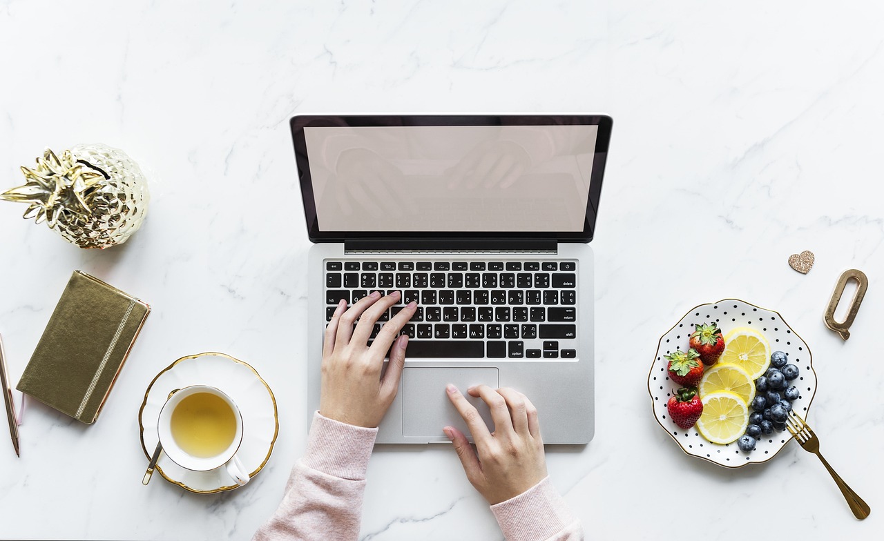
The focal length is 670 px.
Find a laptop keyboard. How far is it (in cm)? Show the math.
Position in the image: (469, 304)
Edges: (326, 286), (575, 318)
Size in pixels = sqrt((575 - 326)^2 + (318 - 286)^2) = 251 px
Actual size ≈ 27.2 cm
Depth = focal length * actual size / size in pixels = 670 * 27.2 / 251 = 72.6 cm
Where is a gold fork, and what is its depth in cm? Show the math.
Position in the image: (814, 448)
Edges: (789, 412), (865, 516)
Size in pixels = sqrt((865 - 789)^2 + (516 - 412)^2) = 129 px
Actual size ≈ 14.1 cm
Depth = focal length * actual size / size in pixels = 670 * 14.1 / 129 = 73.2 cm
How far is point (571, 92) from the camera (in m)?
0.765
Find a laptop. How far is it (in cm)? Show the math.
Position in the image: (460, 254)
Edges: (368, 116), (583, 443)
Size in pixels = sqrt((583 - 368)^2 + (443 - 116)^2) = 391 px
Actual size ≈ 42.1 cm
Depth = focal length * actual size / size in pixels = 670 * 42.1 / 391 = 72.1 cm
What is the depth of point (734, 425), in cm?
72.9
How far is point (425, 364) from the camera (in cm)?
73.0
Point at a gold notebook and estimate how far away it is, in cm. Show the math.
Position in the image: (84, 346)
Edges: (54, 406), (112, 288)
Size in pixels = sqrt((112 - 54)^2 + (406 - 288)^2) = 131 px
Actual size ≈ 14.5 cm
Depth = focal length * actual size / size in pixels = 670 * 14.5 / 131 = 74.2 cm
